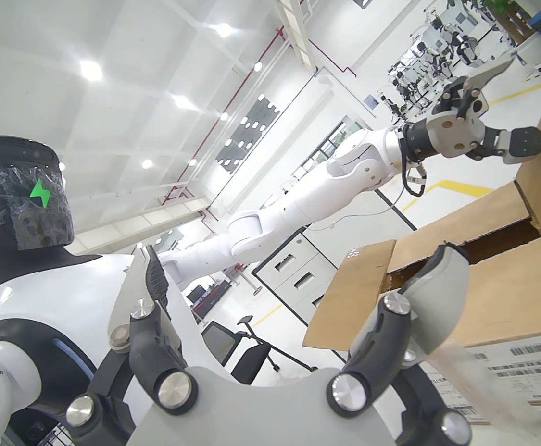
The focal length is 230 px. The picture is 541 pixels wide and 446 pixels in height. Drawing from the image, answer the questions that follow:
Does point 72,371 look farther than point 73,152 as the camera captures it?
No

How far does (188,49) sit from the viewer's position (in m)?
3.565

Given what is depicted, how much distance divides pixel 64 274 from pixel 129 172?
495.2cm

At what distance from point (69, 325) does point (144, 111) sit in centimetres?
447.0

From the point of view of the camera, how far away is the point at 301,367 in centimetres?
165.8

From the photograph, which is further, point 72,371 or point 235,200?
point 235,200

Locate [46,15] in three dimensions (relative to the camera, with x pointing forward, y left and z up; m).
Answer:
(2.113, 2.334, 2.178)

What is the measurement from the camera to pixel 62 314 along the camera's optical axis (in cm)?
31.0

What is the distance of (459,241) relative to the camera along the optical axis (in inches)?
14.24

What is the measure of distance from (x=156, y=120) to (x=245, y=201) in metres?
2.523

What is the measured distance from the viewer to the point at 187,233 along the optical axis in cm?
552.8

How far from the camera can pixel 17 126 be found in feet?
8.642

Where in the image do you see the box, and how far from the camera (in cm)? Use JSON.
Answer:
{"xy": [492, 262], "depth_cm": 28.2}

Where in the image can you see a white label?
(526, 362)

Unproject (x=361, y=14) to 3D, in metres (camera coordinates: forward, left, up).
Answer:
(4.116, -1.690, 3.841)

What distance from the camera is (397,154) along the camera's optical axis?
365mm

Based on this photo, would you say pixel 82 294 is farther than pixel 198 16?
No

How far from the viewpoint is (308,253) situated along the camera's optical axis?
1031 mm

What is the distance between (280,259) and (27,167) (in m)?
0.877
